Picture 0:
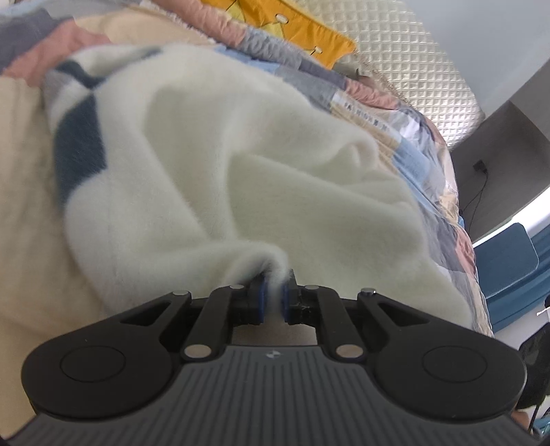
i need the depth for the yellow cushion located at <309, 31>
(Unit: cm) About 72 cm.
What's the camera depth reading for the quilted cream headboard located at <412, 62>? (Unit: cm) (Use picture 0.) About 90 cm.
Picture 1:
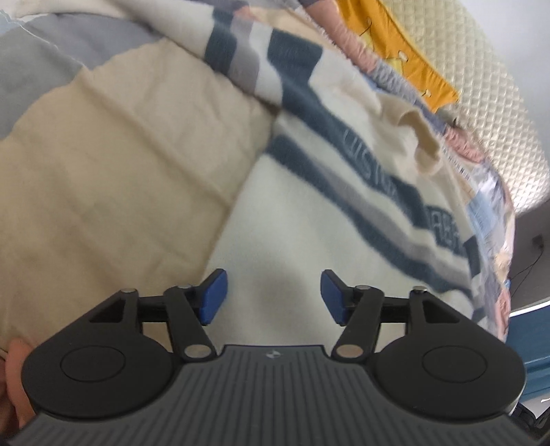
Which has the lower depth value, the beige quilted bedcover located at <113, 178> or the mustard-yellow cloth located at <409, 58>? The beige quilted bedcover.
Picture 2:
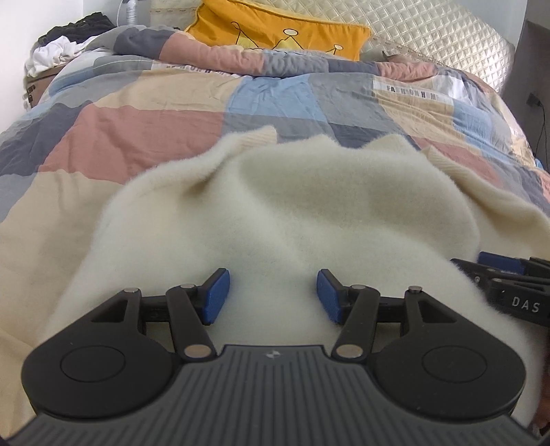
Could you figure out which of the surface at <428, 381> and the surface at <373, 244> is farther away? The surface at <373, 244>.
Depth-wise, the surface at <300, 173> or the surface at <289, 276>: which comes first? The surface at <289, 276>.
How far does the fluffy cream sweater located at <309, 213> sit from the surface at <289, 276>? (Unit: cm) About 6 cm.
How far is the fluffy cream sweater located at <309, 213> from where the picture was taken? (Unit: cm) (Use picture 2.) About 19 cm.
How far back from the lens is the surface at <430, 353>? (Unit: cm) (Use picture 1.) About 5 cm.
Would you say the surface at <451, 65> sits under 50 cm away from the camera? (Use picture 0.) No.
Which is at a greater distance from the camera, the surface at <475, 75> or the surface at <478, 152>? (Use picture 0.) The surface at <478, 152>.
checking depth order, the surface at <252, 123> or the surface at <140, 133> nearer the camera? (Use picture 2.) The surface at <140, 133>.
